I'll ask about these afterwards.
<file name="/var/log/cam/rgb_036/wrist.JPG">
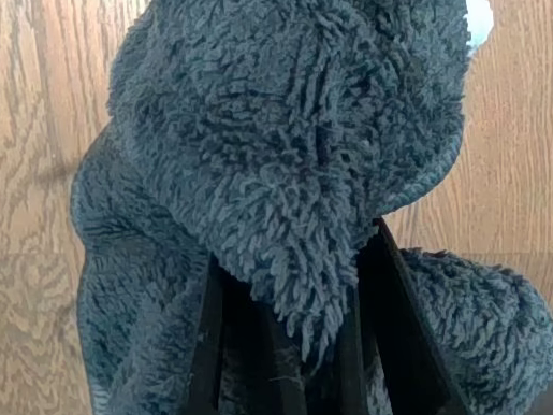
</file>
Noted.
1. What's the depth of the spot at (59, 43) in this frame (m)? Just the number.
0.454
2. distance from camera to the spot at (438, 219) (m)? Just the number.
0.512
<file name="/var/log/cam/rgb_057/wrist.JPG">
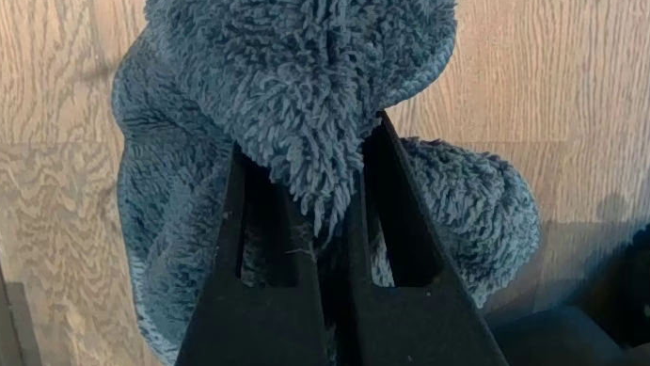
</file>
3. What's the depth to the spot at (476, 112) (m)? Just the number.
0.517
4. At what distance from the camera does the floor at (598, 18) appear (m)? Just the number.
0.486
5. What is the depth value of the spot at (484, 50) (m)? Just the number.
0.492
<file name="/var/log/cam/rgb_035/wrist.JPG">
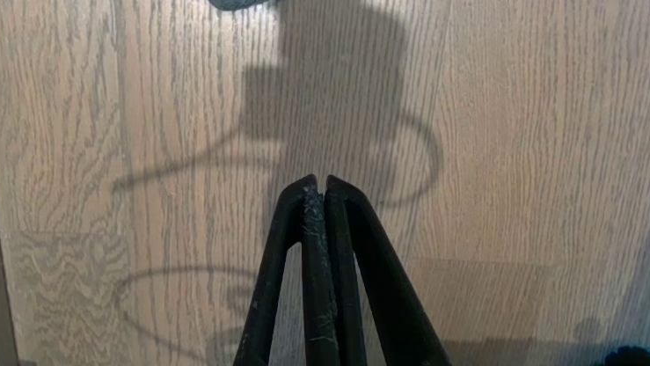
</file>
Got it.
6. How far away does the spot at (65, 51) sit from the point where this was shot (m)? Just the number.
0.447
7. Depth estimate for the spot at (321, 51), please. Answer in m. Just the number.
0.463
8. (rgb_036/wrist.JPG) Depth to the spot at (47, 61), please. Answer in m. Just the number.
0.458
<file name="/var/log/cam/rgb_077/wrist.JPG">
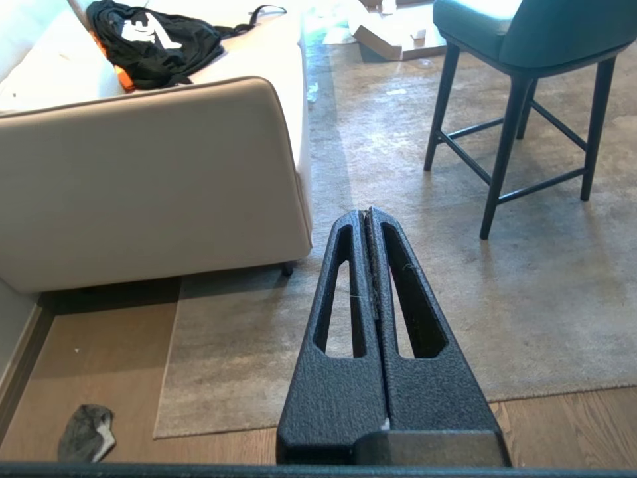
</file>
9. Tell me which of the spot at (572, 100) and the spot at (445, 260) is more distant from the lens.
spot at (572, 100)
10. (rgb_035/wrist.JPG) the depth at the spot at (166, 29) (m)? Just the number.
0.448
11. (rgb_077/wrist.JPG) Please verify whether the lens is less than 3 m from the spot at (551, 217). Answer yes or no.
Yes.
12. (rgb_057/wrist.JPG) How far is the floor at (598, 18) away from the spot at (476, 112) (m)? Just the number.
0.114
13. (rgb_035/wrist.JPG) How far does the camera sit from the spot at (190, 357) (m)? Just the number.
0.549
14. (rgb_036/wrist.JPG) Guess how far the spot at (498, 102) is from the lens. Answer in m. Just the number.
0.482
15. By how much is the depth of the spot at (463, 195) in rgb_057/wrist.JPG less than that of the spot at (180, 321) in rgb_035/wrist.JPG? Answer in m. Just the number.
0.413
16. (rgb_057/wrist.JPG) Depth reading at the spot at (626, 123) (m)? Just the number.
0.533
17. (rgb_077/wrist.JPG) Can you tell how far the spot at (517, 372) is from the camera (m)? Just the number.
1.036
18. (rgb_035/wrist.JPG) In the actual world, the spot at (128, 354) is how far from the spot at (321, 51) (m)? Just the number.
0.343
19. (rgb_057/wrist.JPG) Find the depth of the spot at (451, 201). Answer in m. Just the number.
0.121
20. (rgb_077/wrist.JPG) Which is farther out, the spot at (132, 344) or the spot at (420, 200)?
spot at (420, 200)
